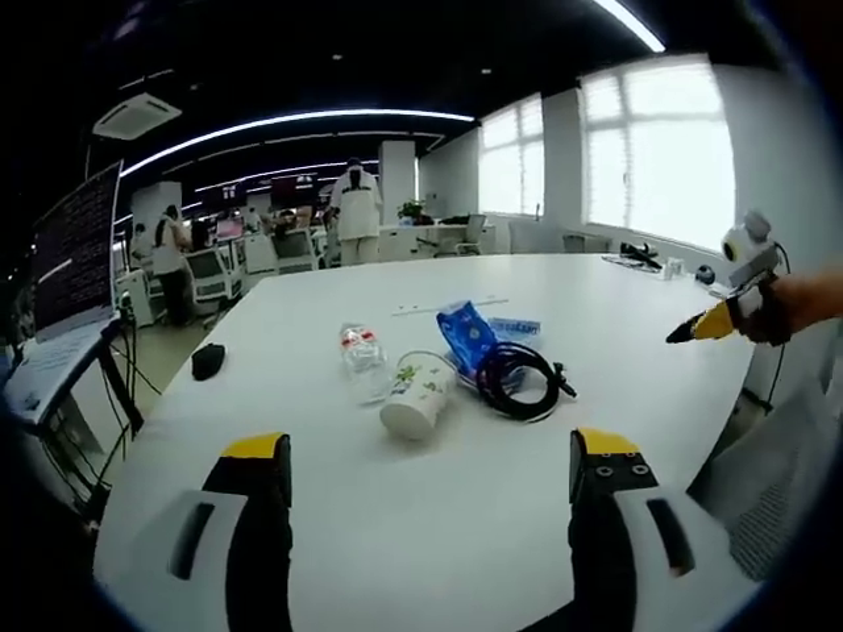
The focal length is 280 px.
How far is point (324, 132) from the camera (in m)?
4.196
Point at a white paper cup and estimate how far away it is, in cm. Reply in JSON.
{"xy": [426, 378], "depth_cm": 27.8}
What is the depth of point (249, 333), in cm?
51.0
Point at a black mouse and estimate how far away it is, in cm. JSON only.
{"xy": [206, 358], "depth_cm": 35.7}
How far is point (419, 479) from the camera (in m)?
0.220
